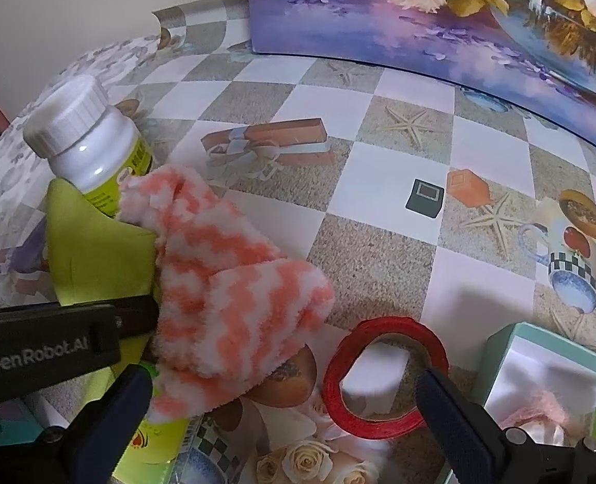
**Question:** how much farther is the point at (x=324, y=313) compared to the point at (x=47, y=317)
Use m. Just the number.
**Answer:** 0.080

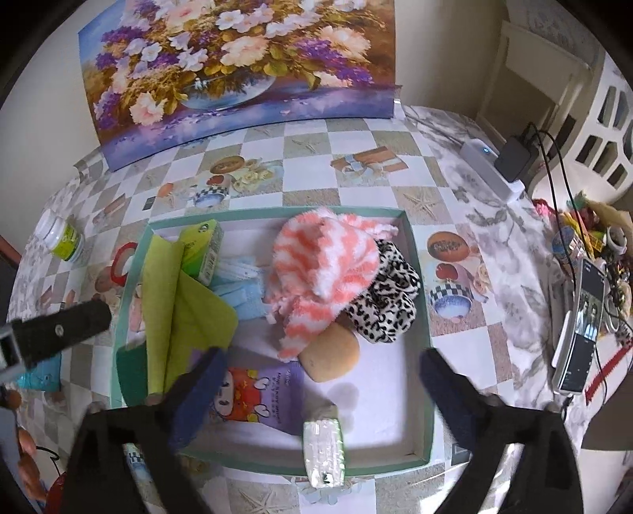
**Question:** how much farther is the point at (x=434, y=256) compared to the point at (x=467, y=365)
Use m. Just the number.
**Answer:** 0.047

